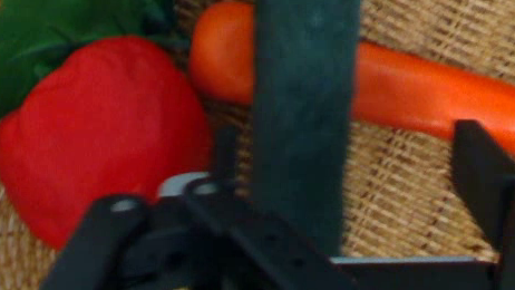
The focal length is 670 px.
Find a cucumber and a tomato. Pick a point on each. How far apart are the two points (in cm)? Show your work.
Cucumber: pixel (309, 32), depth ≈ 20.7 cm
Tomato: pixel (103, 131), depth ≈ 22.8 cm
Gap across the image ≈ 7.5 cm
Depth gap = 22.8 - 20.7 = 2.1 cm
Straight-line distance = sqrt(gap across the image^2 + depth gap^2) = sqrt(7.5^2 + 2.1^2) = 7.8 cm
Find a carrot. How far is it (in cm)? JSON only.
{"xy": [436, 93], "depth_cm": 25.4}
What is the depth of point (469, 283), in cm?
11.3
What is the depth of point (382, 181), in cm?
27.3
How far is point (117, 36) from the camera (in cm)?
26.4
